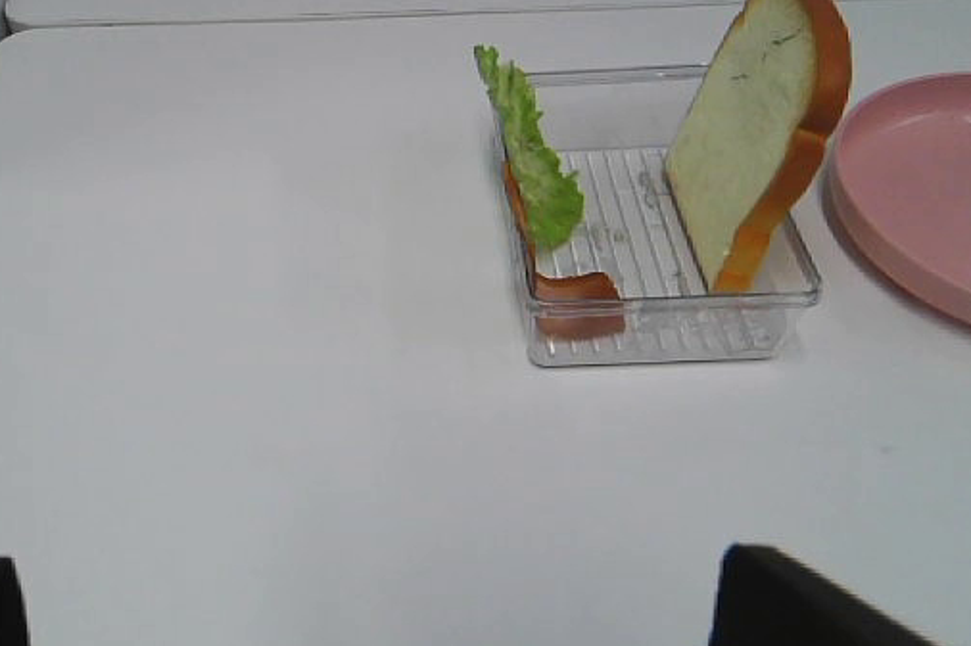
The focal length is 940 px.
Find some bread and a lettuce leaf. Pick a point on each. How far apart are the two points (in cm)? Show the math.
Bread: pixel (743, 160), depth ~ 46.6 cm
Lettuce leaf: pixel (551, 194), depth ~ 50.9 cm
Difference across the image ~ 8.5 cm
Depth difference = 50.9 - 46.6 = 4.3 cm
Straight-line distance = sqrt(difference across the image**2 + depth difference**2) = sqrt(8.5**2 + 4.3**2) = 9.5 cm
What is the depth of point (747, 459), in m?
0.43
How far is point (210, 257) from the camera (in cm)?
52.9
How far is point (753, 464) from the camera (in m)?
0.43
